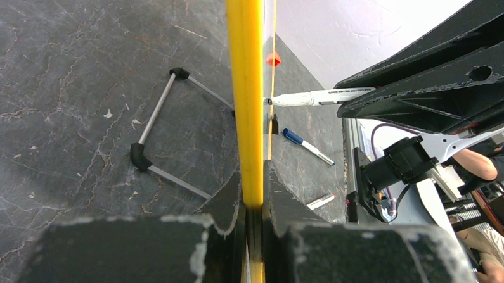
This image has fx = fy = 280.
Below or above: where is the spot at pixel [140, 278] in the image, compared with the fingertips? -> Below.
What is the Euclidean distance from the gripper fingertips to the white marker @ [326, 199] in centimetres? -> Around 32.2cm.
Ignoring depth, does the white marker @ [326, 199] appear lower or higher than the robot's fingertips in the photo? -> Lower.
